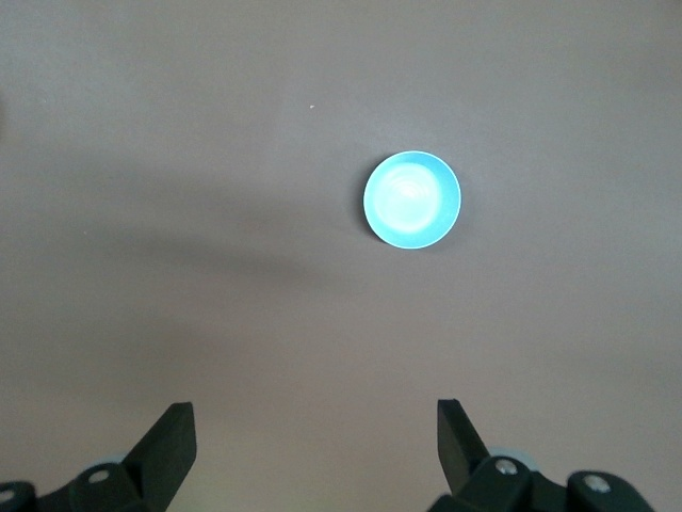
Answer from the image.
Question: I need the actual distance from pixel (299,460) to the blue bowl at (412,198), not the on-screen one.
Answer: 42.1 cm

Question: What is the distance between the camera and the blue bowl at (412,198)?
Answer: 54.1 cm

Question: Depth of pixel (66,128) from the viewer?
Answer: 52.1 cm

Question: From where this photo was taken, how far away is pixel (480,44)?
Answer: 50.9 cm

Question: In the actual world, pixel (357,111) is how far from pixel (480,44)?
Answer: 17.2 cm

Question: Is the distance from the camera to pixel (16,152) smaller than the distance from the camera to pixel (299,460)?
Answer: yes

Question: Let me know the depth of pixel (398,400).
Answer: 60.1 cm

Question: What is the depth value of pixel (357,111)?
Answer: 52.3 cm

